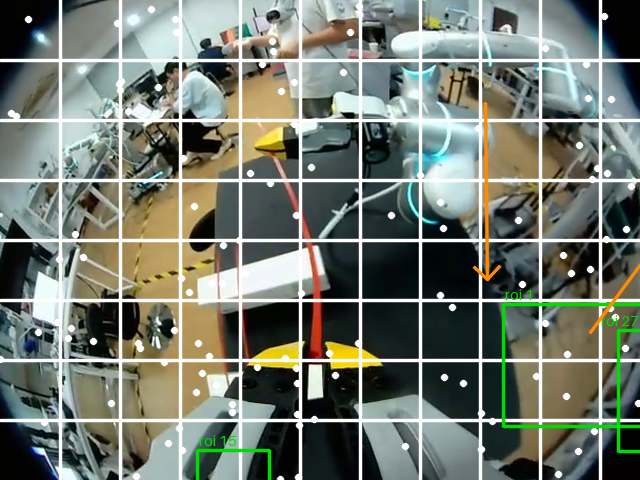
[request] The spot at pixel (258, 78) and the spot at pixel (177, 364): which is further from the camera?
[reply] The spot at pixel (258, 78).
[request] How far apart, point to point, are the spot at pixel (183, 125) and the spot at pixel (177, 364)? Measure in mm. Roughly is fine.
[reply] 2098 mm.
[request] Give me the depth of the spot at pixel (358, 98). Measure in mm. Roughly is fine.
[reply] 274 mm.
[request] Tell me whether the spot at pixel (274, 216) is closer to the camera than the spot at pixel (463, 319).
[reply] No.
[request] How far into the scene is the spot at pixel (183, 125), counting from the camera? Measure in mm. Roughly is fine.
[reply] 1675 mm.
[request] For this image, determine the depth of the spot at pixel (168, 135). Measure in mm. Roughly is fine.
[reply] 2046 mm.
